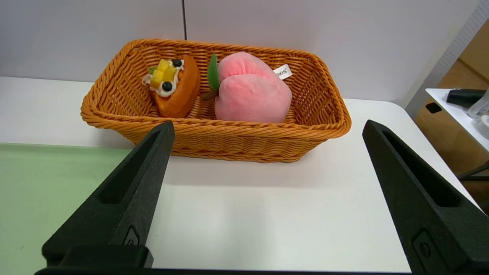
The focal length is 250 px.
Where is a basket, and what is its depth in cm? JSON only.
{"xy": [119, 100], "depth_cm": 31.2}
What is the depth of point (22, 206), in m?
0.260
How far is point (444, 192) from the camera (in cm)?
8.3
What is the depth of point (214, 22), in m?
0.369
